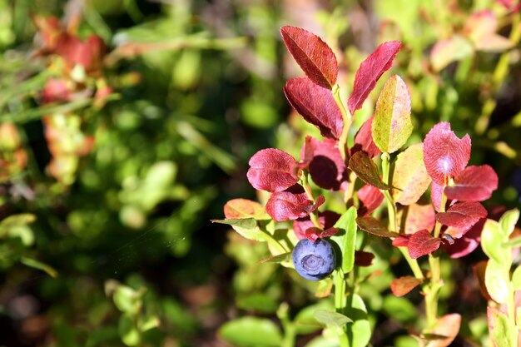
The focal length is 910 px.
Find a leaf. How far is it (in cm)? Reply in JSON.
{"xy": [392, 116], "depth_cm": 16.5}
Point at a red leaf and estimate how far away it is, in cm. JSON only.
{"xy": [372, 72], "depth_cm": 16.4}
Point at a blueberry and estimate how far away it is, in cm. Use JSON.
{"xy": [314, 259], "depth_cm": 16.4}
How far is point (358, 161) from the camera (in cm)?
16.1
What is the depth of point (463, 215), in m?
0.16
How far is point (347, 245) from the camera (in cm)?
16.8
